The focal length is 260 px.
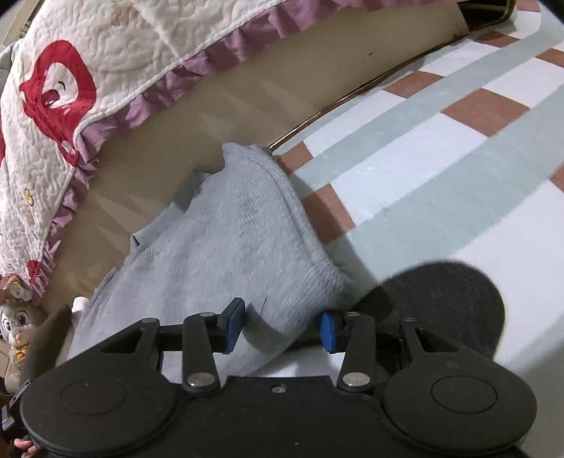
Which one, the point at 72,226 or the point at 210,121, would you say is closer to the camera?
the point at 210,121

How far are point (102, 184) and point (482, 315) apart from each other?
561 millimetres

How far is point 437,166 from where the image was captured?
167 mm

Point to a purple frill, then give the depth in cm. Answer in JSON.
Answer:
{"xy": [123, 116], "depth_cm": 31.3}

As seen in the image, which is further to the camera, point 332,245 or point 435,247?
point 332,245

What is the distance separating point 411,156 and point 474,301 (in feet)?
0.445

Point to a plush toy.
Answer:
(13,327)

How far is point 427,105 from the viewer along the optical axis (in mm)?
214

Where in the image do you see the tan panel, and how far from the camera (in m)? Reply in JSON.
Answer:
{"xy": [219, 105], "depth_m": 0.347}

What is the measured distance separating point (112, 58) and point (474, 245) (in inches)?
18.92

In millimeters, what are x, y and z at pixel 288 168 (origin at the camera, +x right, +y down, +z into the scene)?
(13, -93, 312)

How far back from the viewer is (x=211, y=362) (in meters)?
0.065

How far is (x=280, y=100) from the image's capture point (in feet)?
1.146

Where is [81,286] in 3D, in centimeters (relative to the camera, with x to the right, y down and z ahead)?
(-57.3, 12.2, 59.4)

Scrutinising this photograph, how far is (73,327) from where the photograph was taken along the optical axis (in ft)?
1.627

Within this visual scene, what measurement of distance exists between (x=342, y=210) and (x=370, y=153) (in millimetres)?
73

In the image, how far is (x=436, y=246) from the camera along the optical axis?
13.6 centimetres

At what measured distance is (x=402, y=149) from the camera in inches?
7.96

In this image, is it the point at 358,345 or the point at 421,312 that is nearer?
the point at 358,345

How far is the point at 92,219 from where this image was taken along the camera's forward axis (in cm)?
45.8

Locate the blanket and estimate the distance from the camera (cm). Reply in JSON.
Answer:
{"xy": [423, 169], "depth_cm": 17.5}
